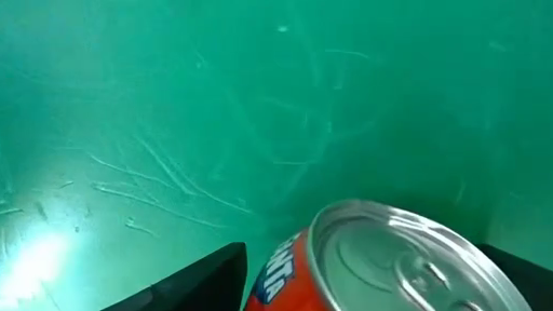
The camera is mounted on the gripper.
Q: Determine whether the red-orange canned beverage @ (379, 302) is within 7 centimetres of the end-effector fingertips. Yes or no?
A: Yes
